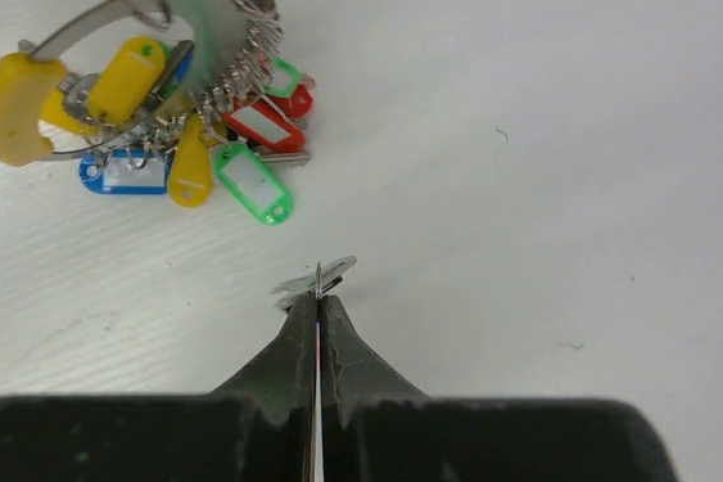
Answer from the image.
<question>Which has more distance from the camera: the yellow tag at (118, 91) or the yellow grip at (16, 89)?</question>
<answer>the yellow tag</answer>
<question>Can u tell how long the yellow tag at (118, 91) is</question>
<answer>4.7 cm</answer>
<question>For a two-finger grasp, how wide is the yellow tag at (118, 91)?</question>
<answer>2.2 cm</answer>
